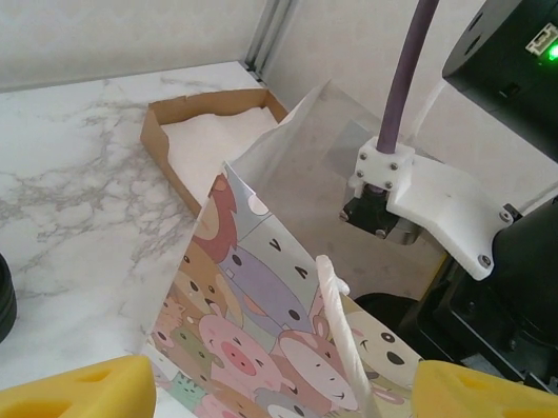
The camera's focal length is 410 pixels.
Prompt: Suppose a camera move to centre the white bracket is too large. Which side of centre will the white bracket end up on, right or left?
Response: left

Prompt: When packing items in order from the camera's right side to its left side, would the gripper be packed before the white bracket?
Response: no

